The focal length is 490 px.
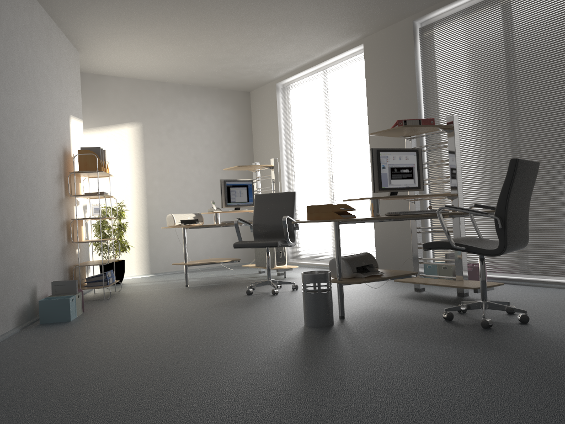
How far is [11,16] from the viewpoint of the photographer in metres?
4.07

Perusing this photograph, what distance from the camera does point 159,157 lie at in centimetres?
756

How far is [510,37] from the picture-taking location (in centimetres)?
473

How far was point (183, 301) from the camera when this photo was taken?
4.82 m

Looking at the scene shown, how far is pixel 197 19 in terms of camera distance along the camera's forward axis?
17.6 feet

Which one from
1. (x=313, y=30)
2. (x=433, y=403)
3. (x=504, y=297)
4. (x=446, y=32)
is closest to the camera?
(x=433, y=403)

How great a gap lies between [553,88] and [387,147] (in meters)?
1.99

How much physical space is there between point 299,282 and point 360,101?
2.61 meters

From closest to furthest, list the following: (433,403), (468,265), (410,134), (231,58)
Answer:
(433,403) → (410,134) → (468,265) → (231,58)

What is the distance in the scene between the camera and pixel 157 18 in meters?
5.29

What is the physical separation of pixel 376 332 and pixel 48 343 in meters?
2.21

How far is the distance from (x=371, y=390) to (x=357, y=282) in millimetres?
1401

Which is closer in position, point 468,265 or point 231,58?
point 468,265

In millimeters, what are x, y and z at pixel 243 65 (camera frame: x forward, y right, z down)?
(7060, -561, -2114)

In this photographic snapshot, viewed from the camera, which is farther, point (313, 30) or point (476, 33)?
point (313, 30)

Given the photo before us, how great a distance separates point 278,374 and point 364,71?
4.89 meters

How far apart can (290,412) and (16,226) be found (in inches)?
120

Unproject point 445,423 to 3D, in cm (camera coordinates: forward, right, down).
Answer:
(175, 58, 75)

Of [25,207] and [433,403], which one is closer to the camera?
[433,403]

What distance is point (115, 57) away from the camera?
6.44m

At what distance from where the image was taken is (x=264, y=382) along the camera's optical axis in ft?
7.51

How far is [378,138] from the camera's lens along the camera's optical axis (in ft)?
20.0

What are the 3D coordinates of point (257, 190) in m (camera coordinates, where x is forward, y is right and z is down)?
(6.90, -0.35, -0.31)
